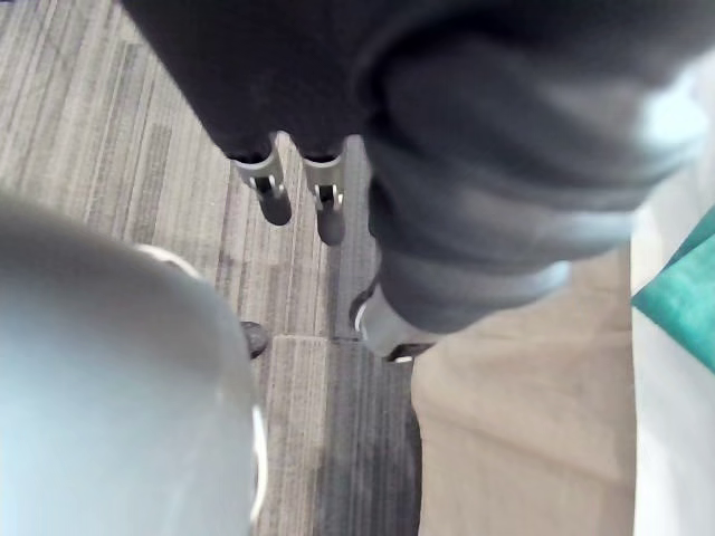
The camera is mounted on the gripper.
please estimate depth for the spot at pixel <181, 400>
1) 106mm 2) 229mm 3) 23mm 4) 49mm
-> 4
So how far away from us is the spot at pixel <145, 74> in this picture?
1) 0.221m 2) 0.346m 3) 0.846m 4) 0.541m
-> 4
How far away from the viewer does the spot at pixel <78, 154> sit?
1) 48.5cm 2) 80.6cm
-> 1
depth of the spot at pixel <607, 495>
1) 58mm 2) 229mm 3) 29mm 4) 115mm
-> 2
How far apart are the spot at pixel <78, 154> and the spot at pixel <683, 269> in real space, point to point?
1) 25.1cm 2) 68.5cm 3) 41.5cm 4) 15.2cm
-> 2
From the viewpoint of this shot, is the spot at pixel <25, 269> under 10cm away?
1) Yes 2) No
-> 1
